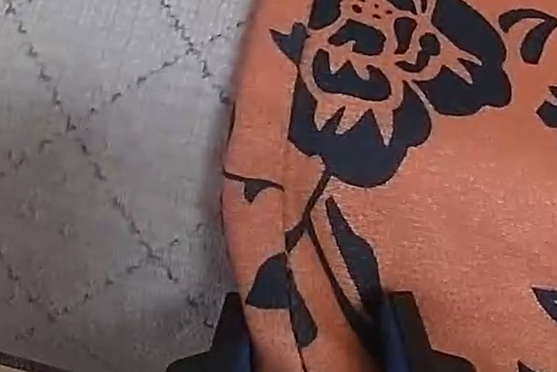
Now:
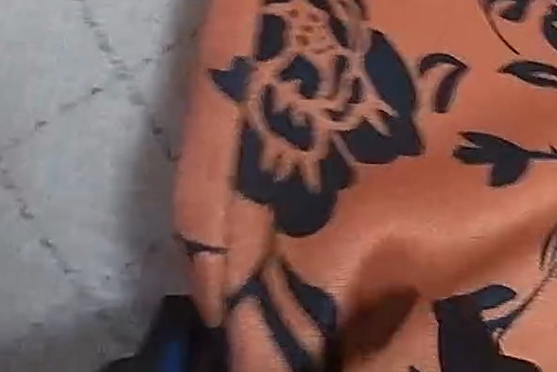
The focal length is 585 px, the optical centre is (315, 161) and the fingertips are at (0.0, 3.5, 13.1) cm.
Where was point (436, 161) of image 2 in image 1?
[519, 118]
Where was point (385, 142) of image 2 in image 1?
[469, 90]
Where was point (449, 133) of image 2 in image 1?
[539, 87]
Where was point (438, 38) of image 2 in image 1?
out of view
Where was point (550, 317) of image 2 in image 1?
out of view
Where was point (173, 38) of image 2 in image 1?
[243, 15]
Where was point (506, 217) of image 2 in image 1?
out of view
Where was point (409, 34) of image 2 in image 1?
out of view
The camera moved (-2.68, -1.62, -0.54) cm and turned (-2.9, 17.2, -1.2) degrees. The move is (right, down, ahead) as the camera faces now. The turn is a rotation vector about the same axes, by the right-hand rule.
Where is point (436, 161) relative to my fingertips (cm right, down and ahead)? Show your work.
Same point in image 1: (519, 118)
Lens distortion: small
Without the rotation = (519, 118) rotated by (2.9, -17.2, 1.2) degrees = (337, 93)
Parallax in x = 337 - 436 = -99 px
Pixels from centre = 337 - 315 = 22 px
Depth = (focal length * move right - pixels from centre * move ahead) / parallax = (585 * (-2.68) - 22 * (-0.54)) / (-99) = (-1567.8 - (-11.88)) / (-99) = -1555.92 / (-99) = 15.7 cm
Right of the camera = (x - centre x) * depth / focal length = (436 - 315) * 15.7 / 585 = 3.2 cm
Down from the camera = (y - centre y) * depth / focal length = (161 - 161) * 15.7 / 585 = 0.0 cm
Offset = (right, down, depth) - fingertips = (3.2, 0.0, 15.7) - (0.0, 3.5, 13.1) = (3.2, -3.5, 2.6) cm
If I closed now, would that point be between the fingertips? no
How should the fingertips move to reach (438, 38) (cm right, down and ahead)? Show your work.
Same point in image 1: out of view, so can't triangulate
Estimated depth ~ 16.7 cm
Right of the camera = (x - centre x) * depth / focal length = (438 - 315) * 16.7 / 585 = 3.5 cm
Down from the camera = (y - centre y) * depth / focal length = (38 - 161) * 16.7 / 585 = -3.5 cm
Offset = (right, down, depth) - fingertips = (3.5, -3.5, 16.7) - (0.0, 3.5, 13.1) = (3.5, -7.0, 3.6) cm
If I closed now, would that point be between the fingertips? no
